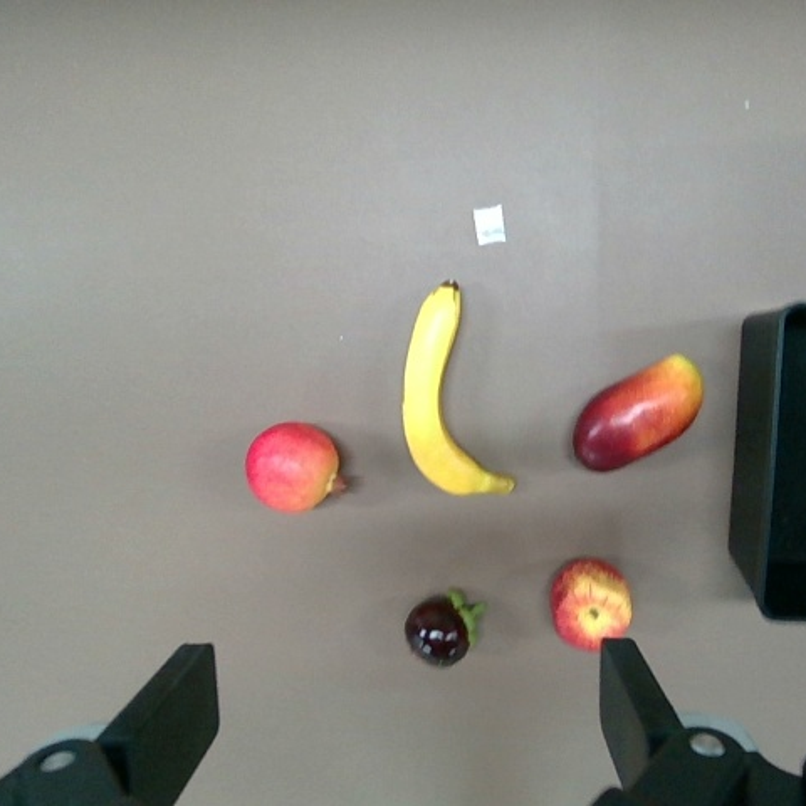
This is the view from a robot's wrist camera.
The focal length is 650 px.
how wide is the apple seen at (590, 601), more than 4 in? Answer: no
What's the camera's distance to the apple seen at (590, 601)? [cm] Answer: approx. 53.9 cm
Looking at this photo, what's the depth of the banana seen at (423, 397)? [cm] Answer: approx. 55.5 cm
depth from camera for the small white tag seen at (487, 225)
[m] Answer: approx. 0.555 m
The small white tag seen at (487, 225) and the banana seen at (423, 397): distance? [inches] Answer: approx. 6.1 in
